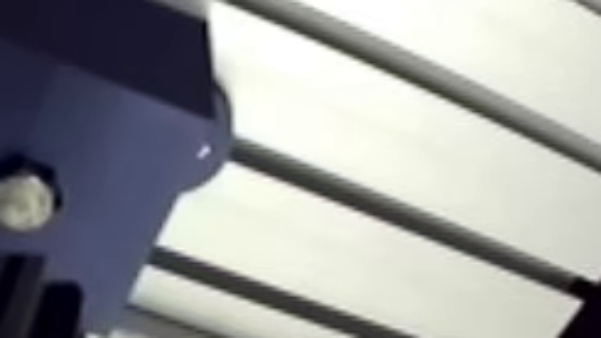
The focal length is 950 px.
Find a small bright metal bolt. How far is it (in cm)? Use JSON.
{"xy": [20, 197], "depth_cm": 23.6}
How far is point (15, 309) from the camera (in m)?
0.155
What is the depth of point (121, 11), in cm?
26.6
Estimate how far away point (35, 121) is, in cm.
23.1
